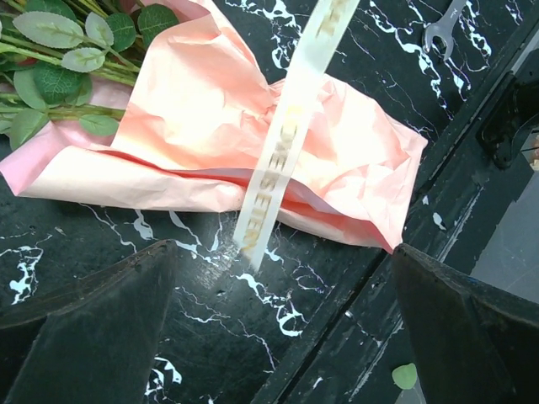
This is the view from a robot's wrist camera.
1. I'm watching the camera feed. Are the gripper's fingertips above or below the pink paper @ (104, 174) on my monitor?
below
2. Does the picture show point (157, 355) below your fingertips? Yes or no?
yes
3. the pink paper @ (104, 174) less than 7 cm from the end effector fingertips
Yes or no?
no
